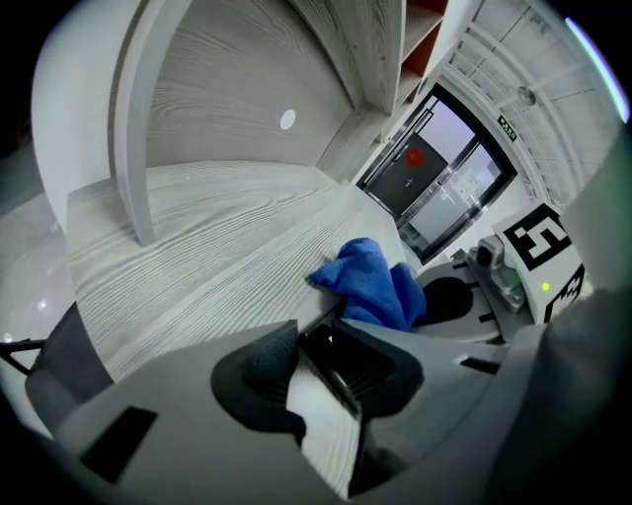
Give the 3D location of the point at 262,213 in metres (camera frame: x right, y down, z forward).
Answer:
(-0.066, -0.047, 0.178)

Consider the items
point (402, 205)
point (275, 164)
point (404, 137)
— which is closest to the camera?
point (275, 164)

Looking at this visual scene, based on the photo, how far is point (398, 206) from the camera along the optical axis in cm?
225.8

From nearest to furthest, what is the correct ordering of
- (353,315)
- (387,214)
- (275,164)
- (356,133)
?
(353,315), (275,164), (356,133), (387,214)

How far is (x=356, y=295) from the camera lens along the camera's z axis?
125 mm

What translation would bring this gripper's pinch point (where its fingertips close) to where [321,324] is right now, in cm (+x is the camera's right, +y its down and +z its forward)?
(-0.2, 0.7, 0.3)

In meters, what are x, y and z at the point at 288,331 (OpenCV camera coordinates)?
(-0.017, 0.053, 0.090)

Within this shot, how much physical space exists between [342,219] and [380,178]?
2.396 meters

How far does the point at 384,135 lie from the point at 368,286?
84.3 centimetres

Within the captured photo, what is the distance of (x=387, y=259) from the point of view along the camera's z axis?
30.6 centimetres

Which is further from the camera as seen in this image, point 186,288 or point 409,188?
point 409,188

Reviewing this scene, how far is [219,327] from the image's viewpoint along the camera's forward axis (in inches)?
3.09

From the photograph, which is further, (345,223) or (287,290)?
(345,223)

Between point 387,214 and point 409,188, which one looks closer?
point 387,214

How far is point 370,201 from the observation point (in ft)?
2.369

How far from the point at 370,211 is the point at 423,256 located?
2604mm

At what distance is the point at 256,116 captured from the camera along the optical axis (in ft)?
0.680

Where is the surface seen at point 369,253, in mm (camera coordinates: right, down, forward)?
(53, 3, 136)

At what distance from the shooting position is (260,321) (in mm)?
96

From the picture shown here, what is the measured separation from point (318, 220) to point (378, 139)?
2.253ft

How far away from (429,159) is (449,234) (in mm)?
1291

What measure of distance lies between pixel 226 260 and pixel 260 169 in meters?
0.243

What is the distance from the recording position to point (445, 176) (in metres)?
1.722

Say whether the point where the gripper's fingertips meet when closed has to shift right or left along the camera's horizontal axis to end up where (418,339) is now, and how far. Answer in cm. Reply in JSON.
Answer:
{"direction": "right", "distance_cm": 5.0}

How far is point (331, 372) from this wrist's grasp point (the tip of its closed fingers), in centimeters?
4.0

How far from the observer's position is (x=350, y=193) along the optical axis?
0.564 meters

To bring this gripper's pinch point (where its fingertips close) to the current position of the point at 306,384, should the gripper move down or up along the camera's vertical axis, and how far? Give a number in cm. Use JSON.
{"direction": "down", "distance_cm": 3.6}
